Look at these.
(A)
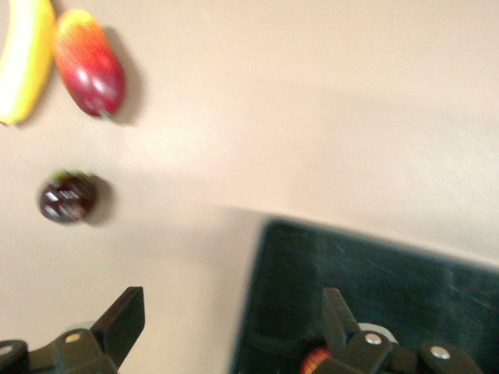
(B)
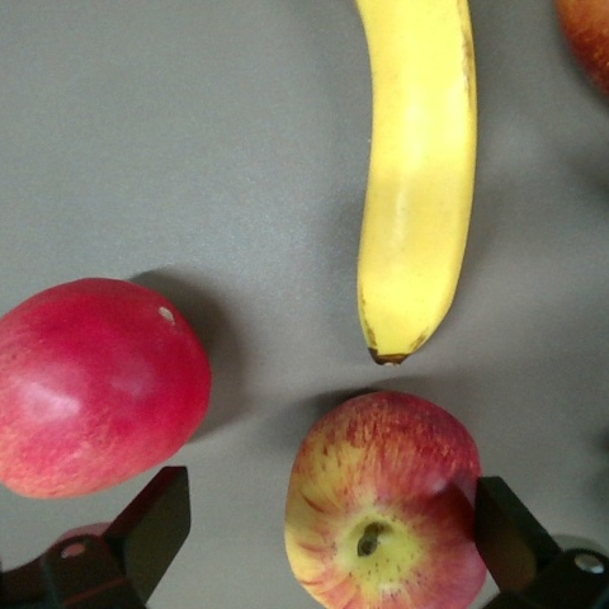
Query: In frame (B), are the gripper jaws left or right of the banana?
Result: Left.
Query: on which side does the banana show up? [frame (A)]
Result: Left.
